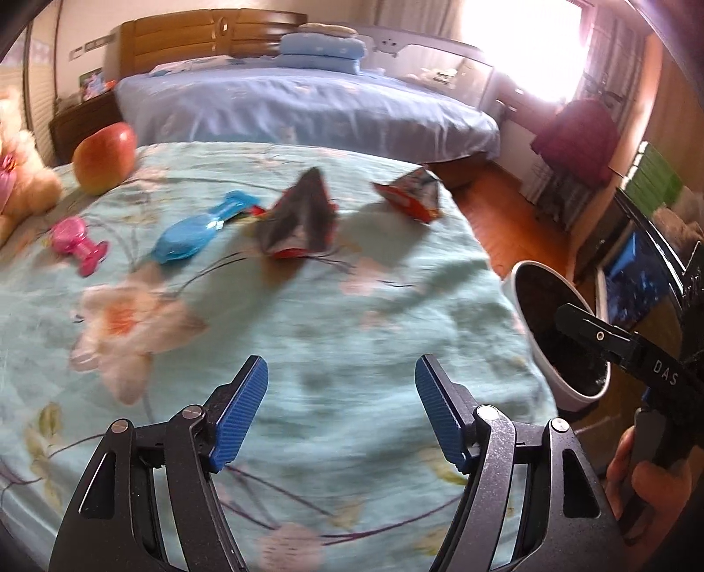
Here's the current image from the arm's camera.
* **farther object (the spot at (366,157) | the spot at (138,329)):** spot at (366,157)
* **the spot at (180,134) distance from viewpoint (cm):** 33.4
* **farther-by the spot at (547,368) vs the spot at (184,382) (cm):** 6.3
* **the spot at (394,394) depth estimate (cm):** 14.1
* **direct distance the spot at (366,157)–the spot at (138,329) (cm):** 33.2
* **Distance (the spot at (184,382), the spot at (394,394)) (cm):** 11.5
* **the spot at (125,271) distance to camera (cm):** 16.2
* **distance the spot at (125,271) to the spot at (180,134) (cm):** 30.8
